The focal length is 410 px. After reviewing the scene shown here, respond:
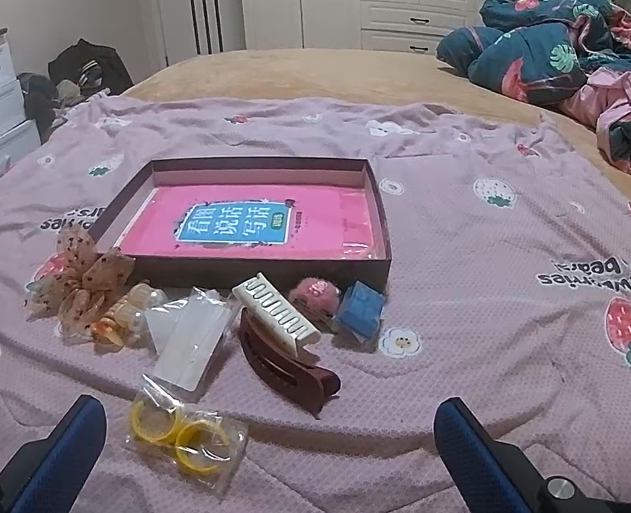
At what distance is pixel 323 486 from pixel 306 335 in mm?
110

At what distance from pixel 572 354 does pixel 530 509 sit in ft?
0.97

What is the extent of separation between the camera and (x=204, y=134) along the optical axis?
65.2 centimetres

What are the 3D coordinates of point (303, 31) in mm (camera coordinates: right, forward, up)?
(-41, 2497, 1559)

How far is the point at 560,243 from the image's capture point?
0.43 metres

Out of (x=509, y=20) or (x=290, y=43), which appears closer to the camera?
(x=509, y=20)

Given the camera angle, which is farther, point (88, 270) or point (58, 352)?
point (88, 270)

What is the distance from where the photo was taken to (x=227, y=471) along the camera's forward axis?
230 mm

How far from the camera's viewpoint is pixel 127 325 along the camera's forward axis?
30.5 centimetres

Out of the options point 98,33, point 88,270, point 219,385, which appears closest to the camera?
point 219,385

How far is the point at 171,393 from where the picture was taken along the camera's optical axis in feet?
0.89

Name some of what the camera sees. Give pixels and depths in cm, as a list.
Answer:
- purple bedspread (504, 331): 31.8 cm
- brown tray (379, 224): 42.2 cm

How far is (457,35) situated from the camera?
130.5 cm

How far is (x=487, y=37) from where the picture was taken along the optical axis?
120.3 cm

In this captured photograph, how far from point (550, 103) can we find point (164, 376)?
4.196 feet

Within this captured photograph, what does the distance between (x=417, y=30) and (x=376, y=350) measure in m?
2.75

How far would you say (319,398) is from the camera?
0.26 metres

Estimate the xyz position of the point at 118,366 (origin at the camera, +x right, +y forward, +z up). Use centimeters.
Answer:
(-15.6, 28.7, -8.6)
